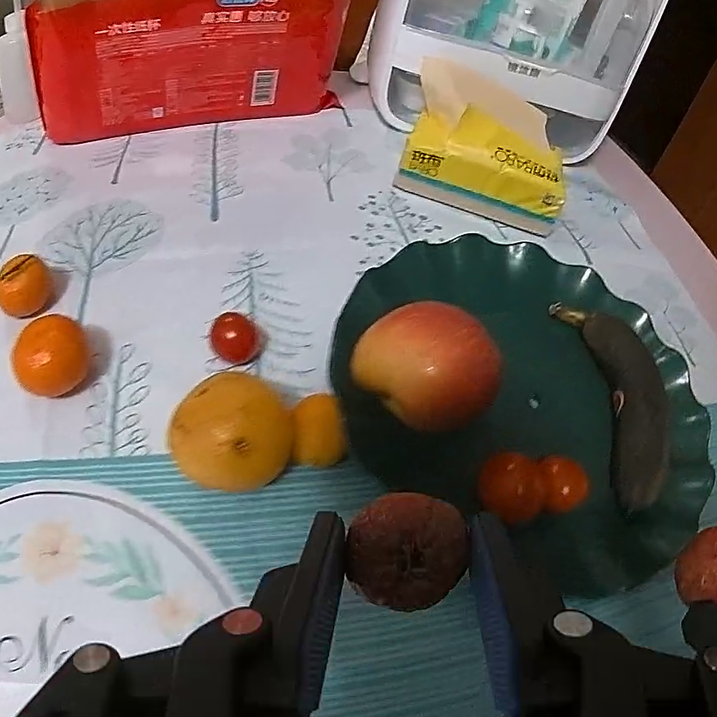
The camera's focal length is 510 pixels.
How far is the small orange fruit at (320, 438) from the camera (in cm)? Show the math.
True size ≈ 3.5 cm
Edges: (320, 392), (320, 467)
Size in pixels = 467 - 392 = 75 px
Distance from the camera = focal length · true size / size in pixels = 510 · 3.5 / 75 = 23.8 cm
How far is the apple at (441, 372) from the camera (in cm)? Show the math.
True size ≈ 6.4 cm
Edges: (377, 320), (486, 409)
Size in pixels = √((486 - 377)² + (409 - 320)²) = 141 px
Distance from the camera = focal length · true size / size in pixels = 510 · 6.4 / 141 = 23.1 cm
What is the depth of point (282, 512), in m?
0.228
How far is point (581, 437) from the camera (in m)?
0.283
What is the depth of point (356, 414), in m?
0.236
